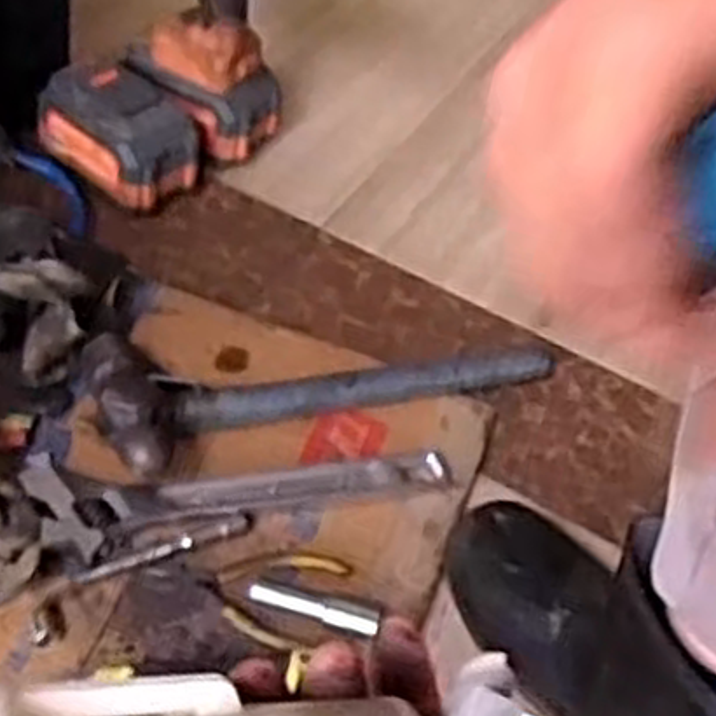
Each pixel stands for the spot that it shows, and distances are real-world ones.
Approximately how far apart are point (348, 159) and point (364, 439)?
31.1cm

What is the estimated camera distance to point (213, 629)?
737mm

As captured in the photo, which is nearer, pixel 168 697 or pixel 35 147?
pixel 168 697

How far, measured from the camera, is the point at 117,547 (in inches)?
30.09

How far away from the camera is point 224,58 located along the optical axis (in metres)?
1.007

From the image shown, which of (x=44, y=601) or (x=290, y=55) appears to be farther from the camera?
(x=290, y=55)

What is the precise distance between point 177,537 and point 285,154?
0.424 m

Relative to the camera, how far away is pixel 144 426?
76.9 cm

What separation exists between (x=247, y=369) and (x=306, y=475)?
0.106 metres

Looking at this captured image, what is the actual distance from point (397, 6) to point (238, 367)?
0.617 m

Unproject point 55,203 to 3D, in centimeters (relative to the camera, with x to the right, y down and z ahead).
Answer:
(-24.8, -12.6, 99.9)

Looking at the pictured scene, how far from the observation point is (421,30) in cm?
131.1

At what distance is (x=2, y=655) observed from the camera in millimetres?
709

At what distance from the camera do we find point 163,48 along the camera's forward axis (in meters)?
1.021

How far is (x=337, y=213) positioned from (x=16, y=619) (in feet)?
1.496

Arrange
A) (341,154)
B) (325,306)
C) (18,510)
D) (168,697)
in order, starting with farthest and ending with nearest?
1. (341,154)
2. (325,306)
3. (18,510)
4. (168,697)

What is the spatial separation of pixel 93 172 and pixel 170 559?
372mm

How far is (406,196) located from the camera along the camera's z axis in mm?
1079

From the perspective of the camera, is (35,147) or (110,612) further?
(35,147)

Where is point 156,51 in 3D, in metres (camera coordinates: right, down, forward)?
(-0.169, -0.257, 1.025)

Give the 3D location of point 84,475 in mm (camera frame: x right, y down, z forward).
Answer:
(-177, 76, 801)

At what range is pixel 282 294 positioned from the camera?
969 mm

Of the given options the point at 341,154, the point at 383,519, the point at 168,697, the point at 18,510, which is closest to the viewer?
the point at 168,697
